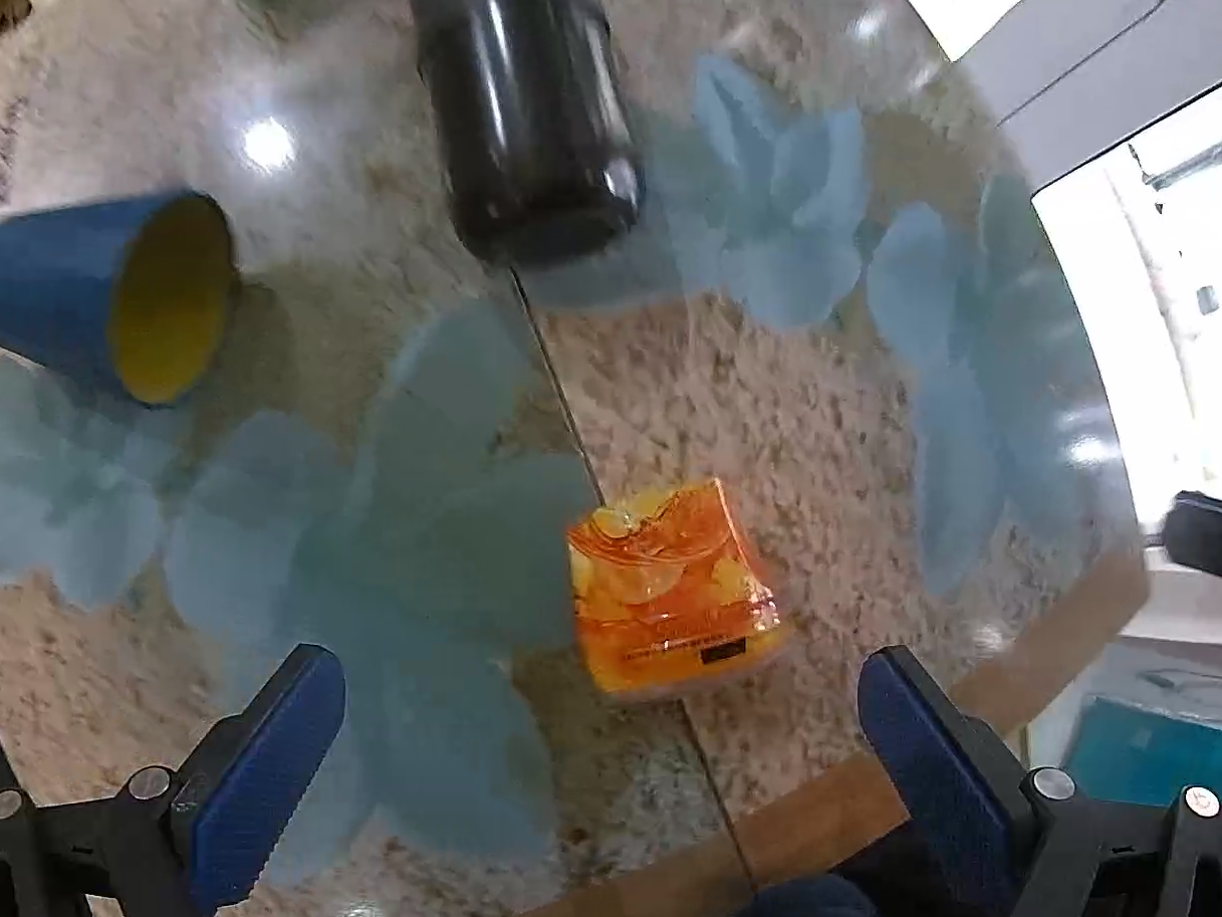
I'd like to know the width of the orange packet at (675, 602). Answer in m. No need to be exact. 0.06 metres wide.
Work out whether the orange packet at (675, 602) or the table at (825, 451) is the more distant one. The table is farther.
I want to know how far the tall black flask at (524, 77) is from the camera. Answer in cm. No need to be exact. The depth is 16 centimetres.
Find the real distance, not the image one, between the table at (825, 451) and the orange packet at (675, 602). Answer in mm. approx 113 millimetres
